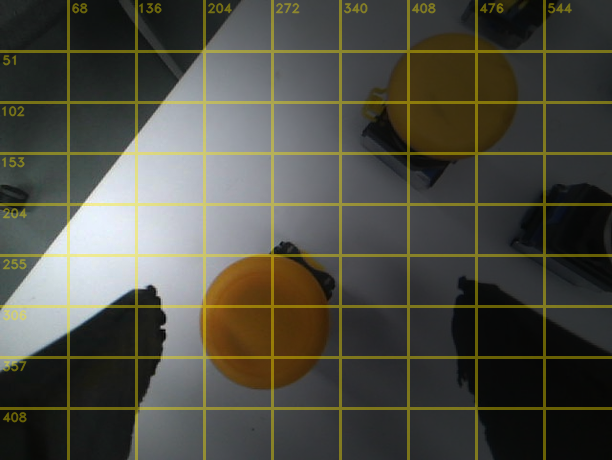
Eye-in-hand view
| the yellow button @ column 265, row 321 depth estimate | 13.6 cm. |
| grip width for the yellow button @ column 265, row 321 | 3.8 cm. |
